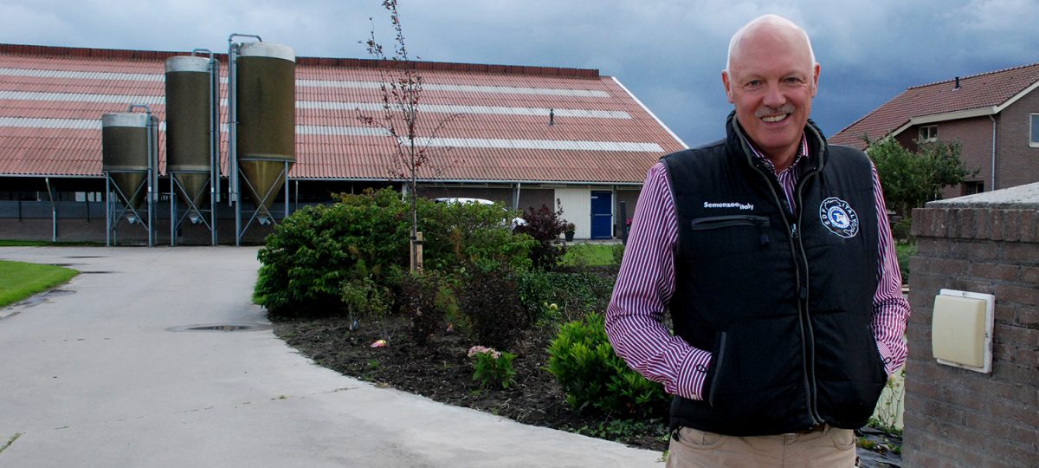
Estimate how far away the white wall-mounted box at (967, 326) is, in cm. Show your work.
Edges: (962, 290), (963, 369)
Physical size ≈ 33.4 cm
Apparent size = √((963 − 962)² + (369 − 290)²) = 79 px
Focal length ≈ 900 px
Depth = focal length × physical size / apparent size = 900 × 33.4 / 79 = 380.5 cm
